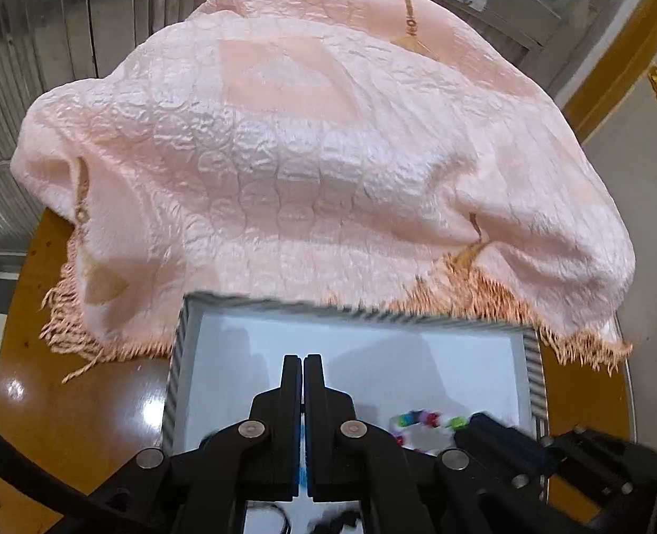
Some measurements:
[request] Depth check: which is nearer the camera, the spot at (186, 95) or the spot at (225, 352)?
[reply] spot at (186, 95)
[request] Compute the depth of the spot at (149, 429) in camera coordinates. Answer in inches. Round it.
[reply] 7
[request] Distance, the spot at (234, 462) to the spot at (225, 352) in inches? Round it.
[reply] 7
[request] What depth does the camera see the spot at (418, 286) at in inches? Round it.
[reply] 12
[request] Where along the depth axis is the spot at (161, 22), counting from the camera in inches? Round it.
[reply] 13
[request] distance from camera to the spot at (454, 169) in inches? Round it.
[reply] 11
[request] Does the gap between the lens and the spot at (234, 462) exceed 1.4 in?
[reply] yes
